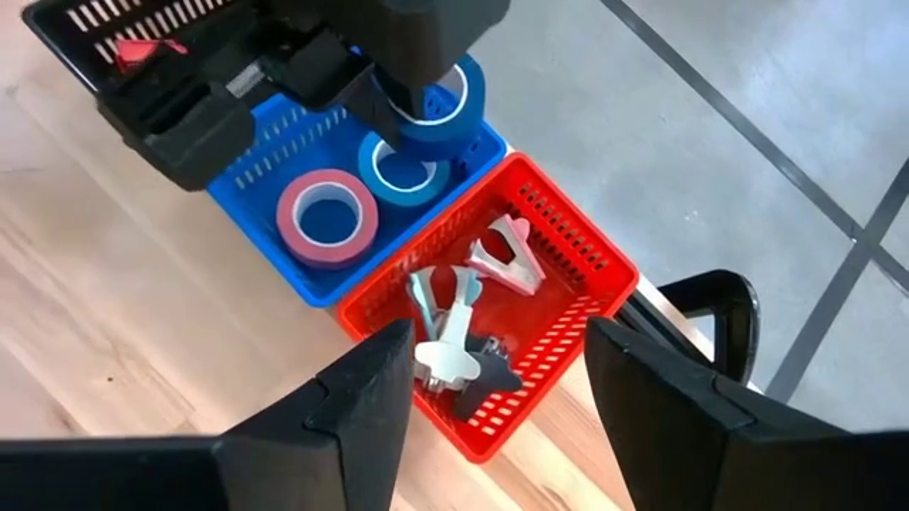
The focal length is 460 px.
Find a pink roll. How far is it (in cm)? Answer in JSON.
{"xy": [323, 185], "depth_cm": 28.6}
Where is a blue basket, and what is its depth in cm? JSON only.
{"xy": [307, 141], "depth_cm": 30.9}
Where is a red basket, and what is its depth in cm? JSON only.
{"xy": [537, 321], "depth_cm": 31.5}
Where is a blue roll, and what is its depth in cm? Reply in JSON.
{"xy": [408, 198], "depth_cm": 29.5}
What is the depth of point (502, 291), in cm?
31.4
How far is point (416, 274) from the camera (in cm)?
28.4
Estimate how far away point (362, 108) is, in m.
0.20
